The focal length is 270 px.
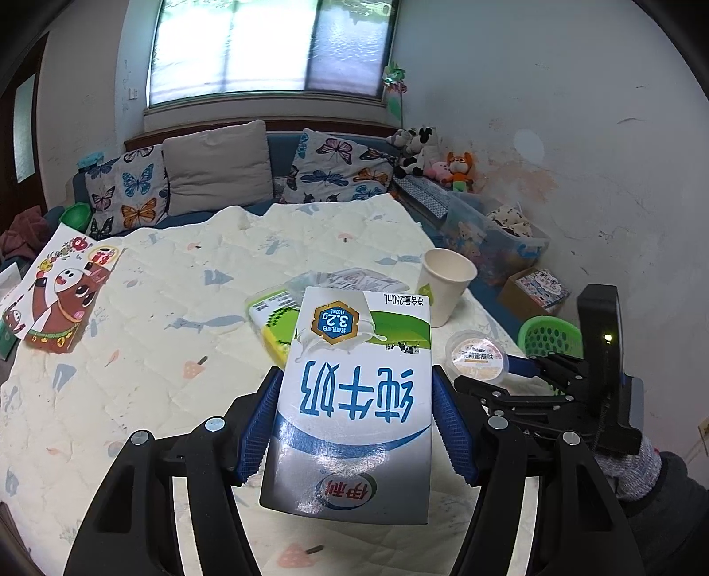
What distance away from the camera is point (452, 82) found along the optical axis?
3.902 ft

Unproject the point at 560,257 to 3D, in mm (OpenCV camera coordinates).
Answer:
(862, -186, 889)

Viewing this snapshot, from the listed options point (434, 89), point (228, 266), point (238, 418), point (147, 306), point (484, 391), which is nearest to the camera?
point (238, 418)

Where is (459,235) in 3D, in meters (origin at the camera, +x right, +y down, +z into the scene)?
(0.459, -0.287, 1.099)

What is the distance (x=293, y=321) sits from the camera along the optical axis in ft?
0.845

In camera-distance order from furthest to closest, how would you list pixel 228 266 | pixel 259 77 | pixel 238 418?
1. pixel 259 77
2. pixel 228 266
3. pixel 238 418

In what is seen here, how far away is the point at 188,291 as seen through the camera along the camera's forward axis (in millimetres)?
331

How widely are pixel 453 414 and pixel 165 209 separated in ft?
5.298

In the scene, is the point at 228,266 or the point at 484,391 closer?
the point at 484,391

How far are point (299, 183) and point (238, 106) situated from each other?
3.540 feet

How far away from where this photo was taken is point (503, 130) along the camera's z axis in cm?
100.4

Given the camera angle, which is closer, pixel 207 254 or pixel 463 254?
pixel 207 254

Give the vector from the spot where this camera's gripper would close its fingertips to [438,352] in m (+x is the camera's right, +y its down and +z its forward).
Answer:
(0.102, 0.026, 0.182)

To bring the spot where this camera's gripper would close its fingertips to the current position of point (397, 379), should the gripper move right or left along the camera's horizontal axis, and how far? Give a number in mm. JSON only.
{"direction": "right", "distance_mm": 18}

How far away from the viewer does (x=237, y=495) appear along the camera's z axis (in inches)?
6.44

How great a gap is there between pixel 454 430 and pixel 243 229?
19.23 inches

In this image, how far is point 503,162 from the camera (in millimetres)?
1073

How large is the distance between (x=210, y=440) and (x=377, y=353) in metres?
0.075

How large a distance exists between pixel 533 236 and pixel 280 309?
1.071 metres

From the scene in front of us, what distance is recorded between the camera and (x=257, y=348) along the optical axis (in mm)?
283

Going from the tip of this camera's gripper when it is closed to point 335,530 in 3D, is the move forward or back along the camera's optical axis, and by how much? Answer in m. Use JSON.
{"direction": "forward", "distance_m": 0.025}

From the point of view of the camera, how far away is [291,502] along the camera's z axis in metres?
0.077

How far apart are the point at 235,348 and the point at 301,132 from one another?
59.35 inches

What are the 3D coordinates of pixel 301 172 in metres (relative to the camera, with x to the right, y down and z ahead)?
(-0.294, -0.720, 1.384)

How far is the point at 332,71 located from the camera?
169.0 cm

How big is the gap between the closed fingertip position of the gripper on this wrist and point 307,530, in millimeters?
147

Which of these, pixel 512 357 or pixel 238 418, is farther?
pixel 512 357
